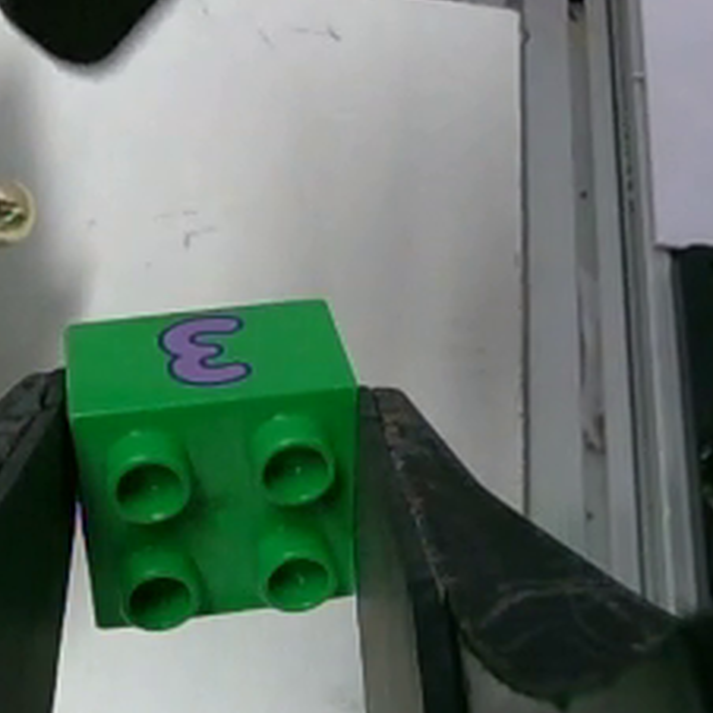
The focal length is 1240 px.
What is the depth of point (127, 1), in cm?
11.1
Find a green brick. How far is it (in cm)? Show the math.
Location: (209, 418)
Endpoints: (202, 310), (235, 611)
Size in pixels = √((235 - 202)² + (611 - 310)²) = 303 px
Actual size ≈ 3.5 cm
Depth = focal length · actual size / size in pixels = 1240 · 3.5 / 303 = 14.3 cm
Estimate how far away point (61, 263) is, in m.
0.463
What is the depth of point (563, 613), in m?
0.079
